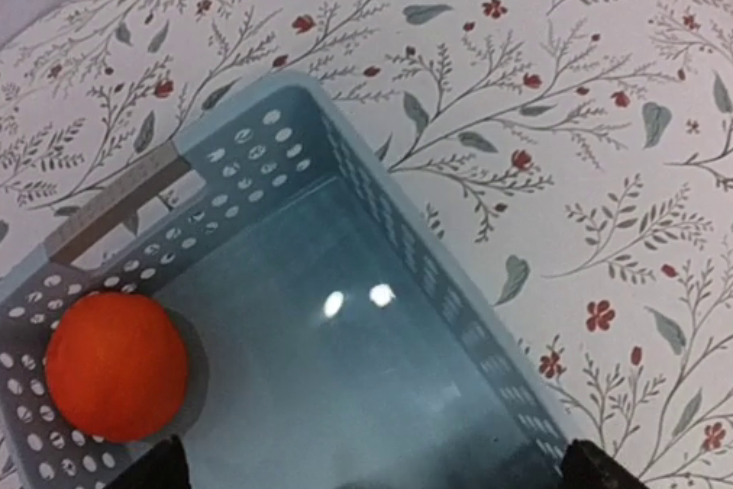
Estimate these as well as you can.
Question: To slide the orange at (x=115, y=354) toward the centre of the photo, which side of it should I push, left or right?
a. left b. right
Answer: a

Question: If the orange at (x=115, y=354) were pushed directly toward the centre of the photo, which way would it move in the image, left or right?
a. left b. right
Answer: b

